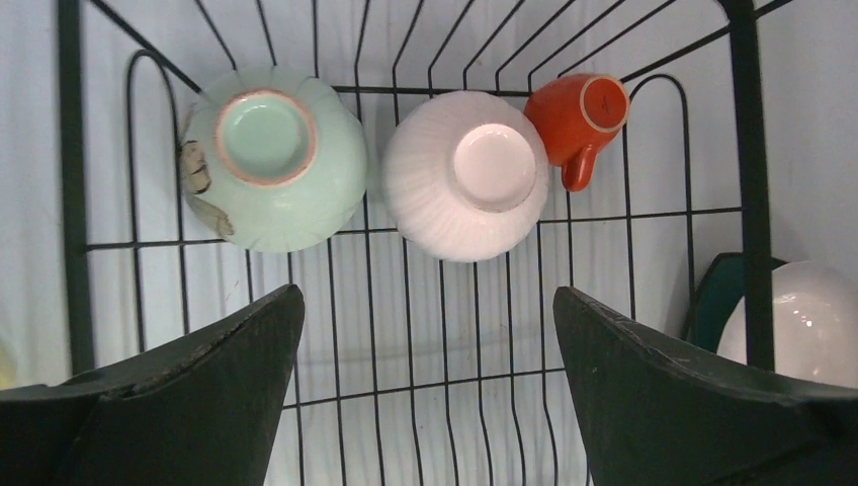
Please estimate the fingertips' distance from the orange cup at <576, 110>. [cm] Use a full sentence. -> Distance from the claw tips to the orange cup at <576, 110> is estimated at 19.1 cm.
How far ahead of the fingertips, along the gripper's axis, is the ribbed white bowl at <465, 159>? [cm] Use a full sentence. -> Counting only the direction the gripper points, the ribbed white bowl at <465, 159> is ahead of the jaw tips by 11.4 cm.
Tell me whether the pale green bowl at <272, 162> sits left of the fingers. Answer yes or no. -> yes
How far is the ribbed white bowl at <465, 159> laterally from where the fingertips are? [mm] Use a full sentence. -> The lateral shift required before the jaws line up with the ribbed white bowl at <465, 159> is 22 mm to the right.
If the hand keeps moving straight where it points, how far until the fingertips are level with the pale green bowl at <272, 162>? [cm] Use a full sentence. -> The approach-axis offset between the TCP and the pale green bowl at <272, 162> is 9.6 cm.
